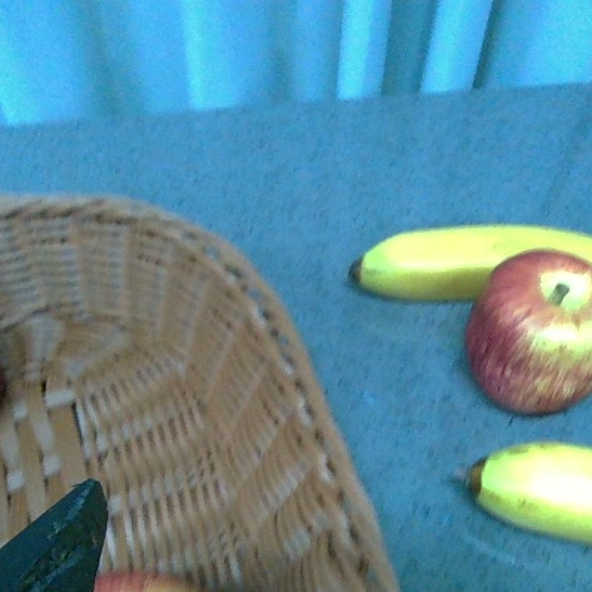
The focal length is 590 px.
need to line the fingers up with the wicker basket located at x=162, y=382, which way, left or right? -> Left
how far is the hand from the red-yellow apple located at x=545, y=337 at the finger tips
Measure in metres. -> 0.176 m
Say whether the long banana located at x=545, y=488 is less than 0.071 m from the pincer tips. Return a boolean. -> False
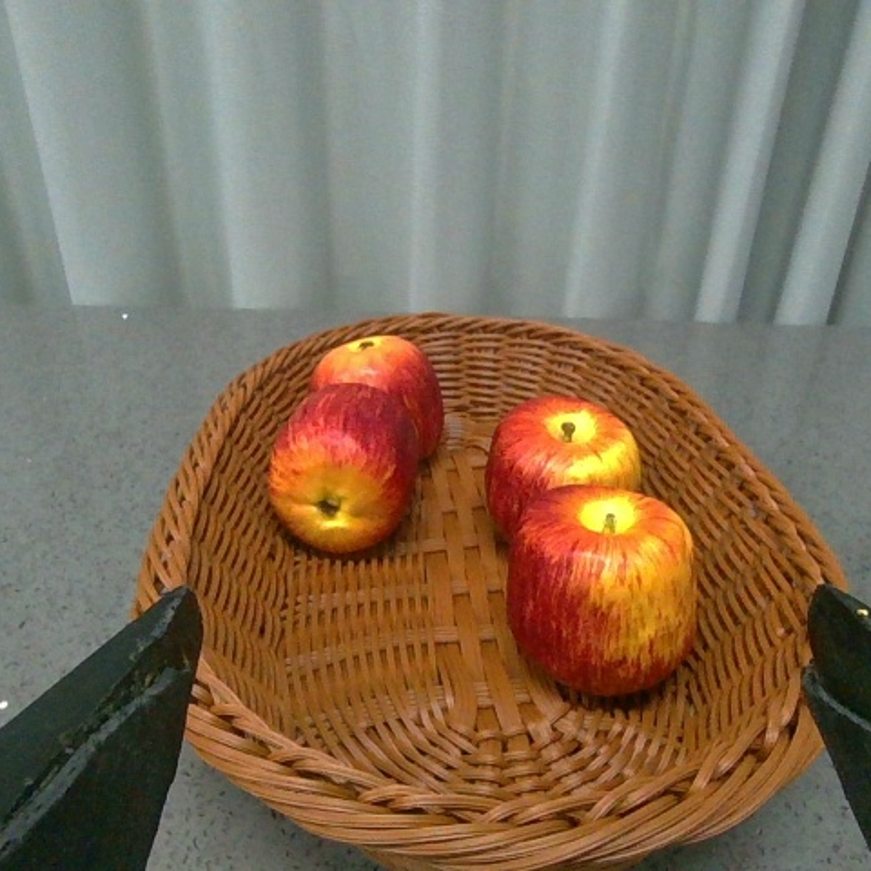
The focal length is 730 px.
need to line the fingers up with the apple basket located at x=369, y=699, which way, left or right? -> Left
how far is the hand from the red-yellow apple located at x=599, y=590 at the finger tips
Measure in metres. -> 0.138 m
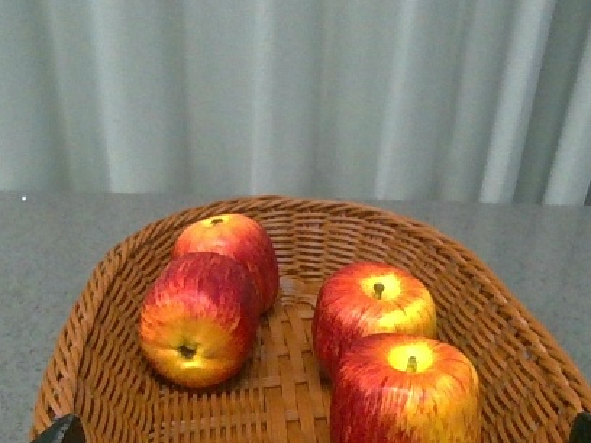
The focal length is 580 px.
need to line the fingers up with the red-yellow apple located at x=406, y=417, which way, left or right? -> Right
